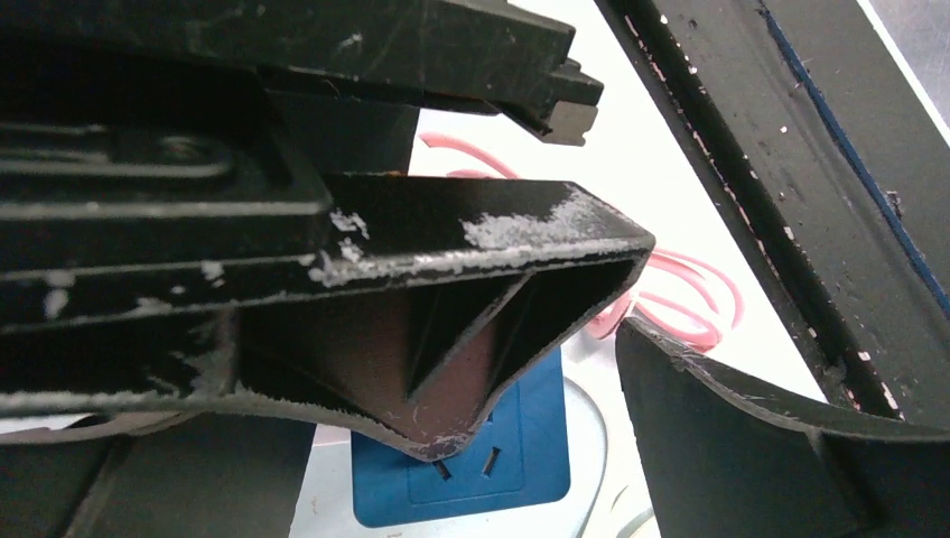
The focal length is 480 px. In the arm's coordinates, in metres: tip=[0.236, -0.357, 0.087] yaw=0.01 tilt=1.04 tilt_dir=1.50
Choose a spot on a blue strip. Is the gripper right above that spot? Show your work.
Blue strip: at (895, 224)
Where the gripper would land: (473, 331)
Error right in the picture ≈ 0.248 m
Error up in the picture ≈ 0.061 m
Picture right, in the arm's axes = (cos(yaw), sin(yaw)) = (cos(0.01), sin(0.01)) = (1.000, 0.010)
Picture up, in the arm's axes = (-sin(yaw), cos(yaw)) = (-0.010, 1.000)
Move = error right × picture right + error up × picture up = 0.248 × (1.000, 0.010) + 0.061 × (-0.010, 1.000) = (0.247, 0.063) m
Goal = tip + move = (0.236, -0.357) + (0.247, 0.063) = (0.483, -0.294) m
Distance to move = √(0.247² + 0.063²) = 0.255 m
Lined up (within 0.02 m)? 0.255 ≥ 0.02, so no
